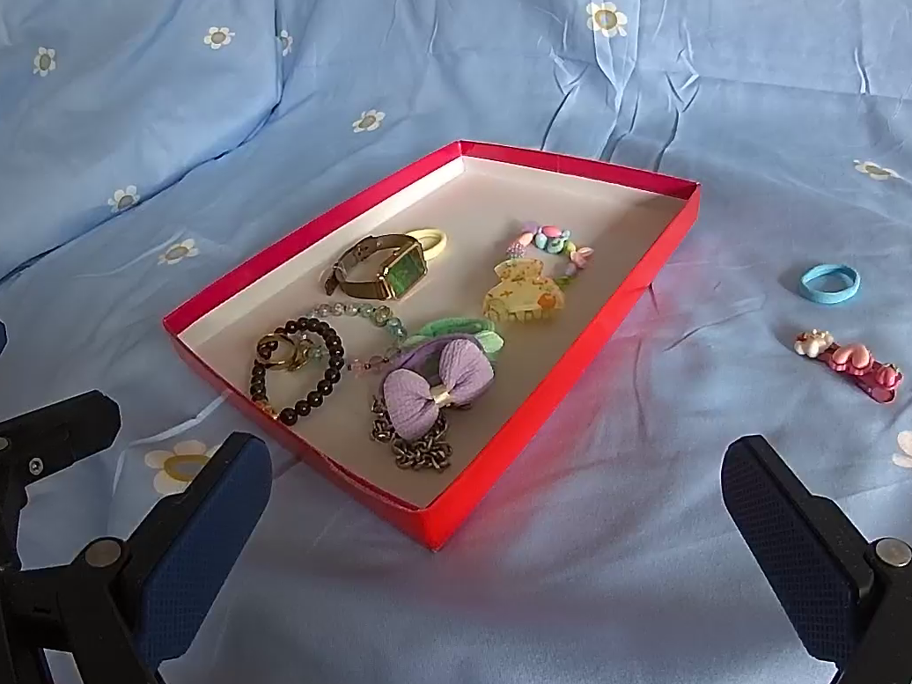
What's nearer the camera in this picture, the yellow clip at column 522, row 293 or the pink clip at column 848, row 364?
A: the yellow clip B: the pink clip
B
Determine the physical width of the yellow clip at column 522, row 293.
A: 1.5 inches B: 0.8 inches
A
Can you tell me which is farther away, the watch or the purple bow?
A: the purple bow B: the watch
B
